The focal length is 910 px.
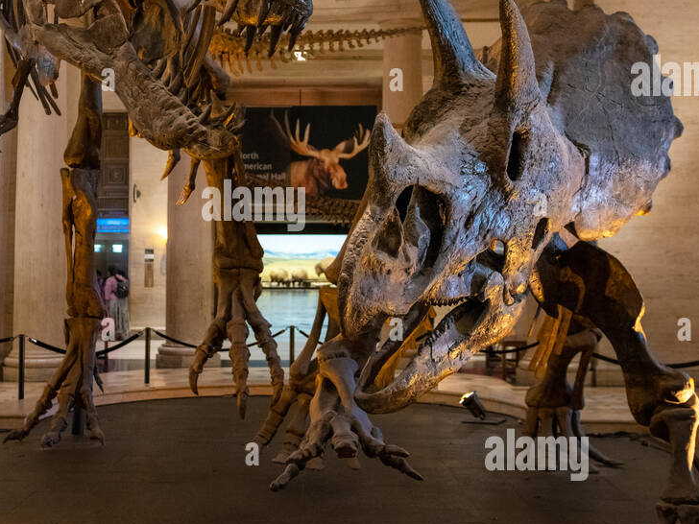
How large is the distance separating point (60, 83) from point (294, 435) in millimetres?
8226

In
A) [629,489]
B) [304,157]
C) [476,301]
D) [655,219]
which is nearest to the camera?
[476,301]

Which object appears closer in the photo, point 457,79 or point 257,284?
point 457,79

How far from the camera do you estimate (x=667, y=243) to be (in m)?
11.4

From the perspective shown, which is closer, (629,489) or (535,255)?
(535,255)

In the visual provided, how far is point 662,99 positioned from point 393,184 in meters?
2.19

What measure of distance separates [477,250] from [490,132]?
40cm

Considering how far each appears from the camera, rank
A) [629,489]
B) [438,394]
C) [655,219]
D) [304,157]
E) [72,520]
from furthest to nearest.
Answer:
[304,157] → [655,219] → [438,394] → [629,489] → [72,520]

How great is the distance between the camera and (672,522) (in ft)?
13.1

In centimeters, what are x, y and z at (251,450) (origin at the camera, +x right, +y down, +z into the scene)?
(-63, 120, 579)

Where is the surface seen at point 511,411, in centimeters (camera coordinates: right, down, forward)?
(149, 139, 869)

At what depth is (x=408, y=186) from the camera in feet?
8.41

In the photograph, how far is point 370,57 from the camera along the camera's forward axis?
18313 mm

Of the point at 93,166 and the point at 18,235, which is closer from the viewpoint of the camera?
the point at 93,166

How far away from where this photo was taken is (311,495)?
5097mm

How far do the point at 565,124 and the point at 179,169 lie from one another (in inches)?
420

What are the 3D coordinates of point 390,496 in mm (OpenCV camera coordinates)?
(222, 1312, 5167)

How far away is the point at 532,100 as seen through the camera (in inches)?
120

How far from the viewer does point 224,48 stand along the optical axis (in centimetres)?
622

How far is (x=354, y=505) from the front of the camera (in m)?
4.93

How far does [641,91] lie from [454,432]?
408cm

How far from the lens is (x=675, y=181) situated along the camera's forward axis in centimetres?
1142

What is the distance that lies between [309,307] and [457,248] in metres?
16.7
